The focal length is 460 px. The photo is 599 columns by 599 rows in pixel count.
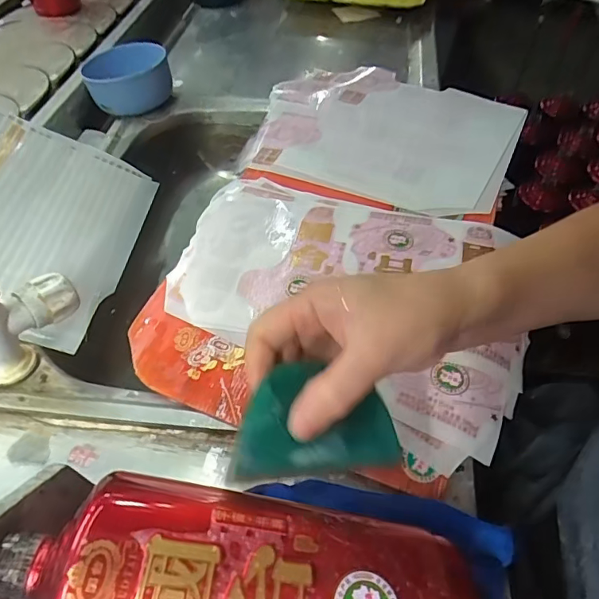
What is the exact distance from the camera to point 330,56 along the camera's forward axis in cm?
65.3

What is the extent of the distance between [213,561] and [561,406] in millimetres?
406

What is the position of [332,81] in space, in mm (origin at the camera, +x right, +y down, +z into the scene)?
(42, -281, 593)

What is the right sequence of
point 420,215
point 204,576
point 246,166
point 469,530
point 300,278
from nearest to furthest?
point 204,576 < point 469,530 < point 300,278 < point 420,215 < point 246,166

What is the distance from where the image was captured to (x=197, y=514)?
0.669 feet

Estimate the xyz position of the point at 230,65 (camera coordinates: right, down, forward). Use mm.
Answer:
(-103, -348, 686)

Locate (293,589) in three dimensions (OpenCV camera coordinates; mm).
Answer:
(-2, 111, 177)

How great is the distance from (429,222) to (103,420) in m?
0.335

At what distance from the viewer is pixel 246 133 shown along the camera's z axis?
60.8cm

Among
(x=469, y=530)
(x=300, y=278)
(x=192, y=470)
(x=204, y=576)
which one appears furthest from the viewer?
(x=300, y=278)

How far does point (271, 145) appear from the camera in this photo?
1.743ft

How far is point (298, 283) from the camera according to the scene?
40.6 centimetres

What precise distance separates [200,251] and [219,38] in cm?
42.2

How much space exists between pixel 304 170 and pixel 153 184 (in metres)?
0.178

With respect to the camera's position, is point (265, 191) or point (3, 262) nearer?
point (3, 262)

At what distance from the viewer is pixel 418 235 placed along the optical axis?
1.428 feet

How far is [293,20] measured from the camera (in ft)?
2.221

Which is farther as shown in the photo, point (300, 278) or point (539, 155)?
point (539, 155)

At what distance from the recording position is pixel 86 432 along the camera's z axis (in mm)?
344

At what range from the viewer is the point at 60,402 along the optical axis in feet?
1.153

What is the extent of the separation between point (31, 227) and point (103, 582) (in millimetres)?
381

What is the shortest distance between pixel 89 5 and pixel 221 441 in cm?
64.6

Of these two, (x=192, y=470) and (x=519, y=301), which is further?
(x=192, y=470)
